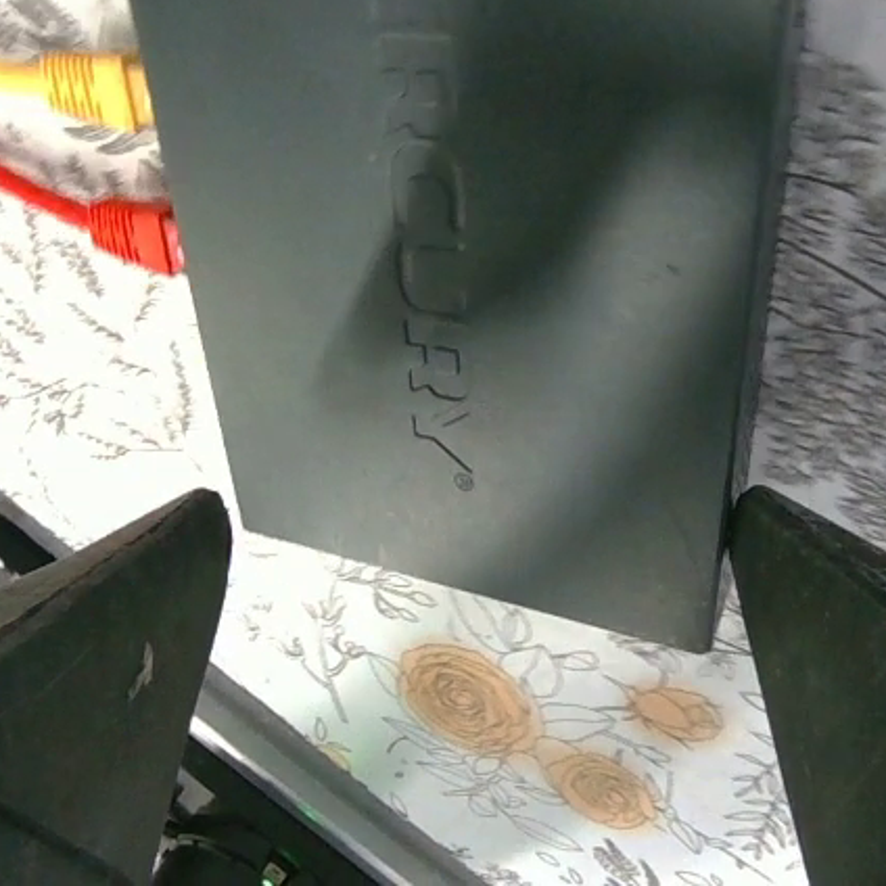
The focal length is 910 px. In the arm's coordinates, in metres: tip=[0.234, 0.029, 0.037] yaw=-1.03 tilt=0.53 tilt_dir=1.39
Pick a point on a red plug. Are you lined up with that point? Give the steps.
Red plug: at (132, 226)
Going straight down, the gripper lands at: (495, 482)
Gap right in the picture ≈ -0.086 m
Gap up in the picture ≈ 0.028 m
Picture right, in the arm's axes = (cos(yaw), sin(yaw)) = (cos(-1.03), sin(-1.03)) = (0.515, -0.857)
Picture up, in the arm's axes = (-sin(yaw), cos(yaw)) = (0.857, 0.515)
Move = gap right * picture right + gap up * picture up = -0.086 * (0.515, -0.857) + 0.028 * (0.857, 0.515) = (-0.020, 0.088) m
Goal = tip + move = (0.234, 0.029) + (-0.020, 0.088) = (0.214, 0.117) m
Length of the move = sqrt((-0.020)^2 + 0.088^2) = 0.090 m
Lined up (within 0.02 m)? 0.090 >= 0.02, so no
